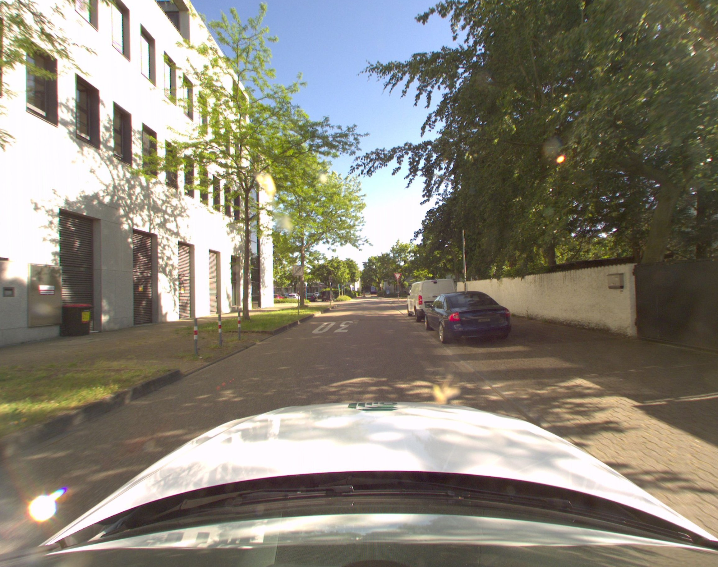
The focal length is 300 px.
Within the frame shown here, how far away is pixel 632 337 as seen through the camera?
7155mm

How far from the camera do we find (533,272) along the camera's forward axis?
477 inches

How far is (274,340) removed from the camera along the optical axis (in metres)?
10.2

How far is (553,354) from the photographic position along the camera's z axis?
6233mm

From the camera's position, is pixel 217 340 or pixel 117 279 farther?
pixel 117 279

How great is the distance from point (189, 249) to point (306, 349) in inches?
527

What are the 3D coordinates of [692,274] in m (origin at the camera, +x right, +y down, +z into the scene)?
(6.65, -0.18, 5.78)

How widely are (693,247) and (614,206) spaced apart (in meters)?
3.65

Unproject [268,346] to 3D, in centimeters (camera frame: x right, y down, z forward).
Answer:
(-266, 185, 896)

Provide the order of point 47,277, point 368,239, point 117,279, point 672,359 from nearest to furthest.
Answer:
point 672,359, point 47,277, point 117,279, point 368,239

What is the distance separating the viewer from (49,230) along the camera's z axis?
33.0 ft

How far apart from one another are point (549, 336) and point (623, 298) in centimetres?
193

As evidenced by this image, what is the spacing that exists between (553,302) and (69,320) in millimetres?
16439

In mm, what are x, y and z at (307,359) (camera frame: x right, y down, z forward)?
(-1159, 1723, 6887)

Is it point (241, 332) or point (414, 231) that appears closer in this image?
point (414, 231)

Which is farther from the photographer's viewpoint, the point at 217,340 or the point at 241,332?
the point at 241,332

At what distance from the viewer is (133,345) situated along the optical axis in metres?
8.66

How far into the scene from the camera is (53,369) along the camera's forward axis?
607cm

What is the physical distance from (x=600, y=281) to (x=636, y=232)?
314 centimetres

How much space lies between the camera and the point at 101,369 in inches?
233

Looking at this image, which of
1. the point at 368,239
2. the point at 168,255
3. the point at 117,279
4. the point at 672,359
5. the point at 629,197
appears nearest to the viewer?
the point at 672,359

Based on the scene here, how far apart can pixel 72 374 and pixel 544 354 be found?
30.0 ft

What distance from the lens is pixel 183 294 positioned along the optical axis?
17.1m
